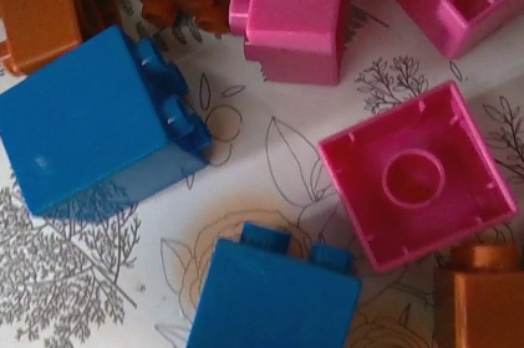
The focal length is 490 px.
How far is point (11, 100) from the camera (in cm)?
11.7
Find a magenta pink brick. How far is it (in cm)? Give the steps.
Pixel: (420, 184)
Opposite edges: (347, 211), (486, 146)
Span in the image = √((486 − 347)² + (211 − 146)²) = 153 px
Actual span ≈ 3.1 cm
Depth = focal length × actual span ÷ span in the image = 490 × 3.1 ÷ 153 = 9.9 cm
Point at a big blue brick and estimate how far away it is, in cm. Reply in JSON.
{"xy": [275, 312], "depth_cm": 10.0}
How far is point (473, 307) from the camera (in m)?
0.092
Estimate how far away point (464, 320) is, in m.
0.093
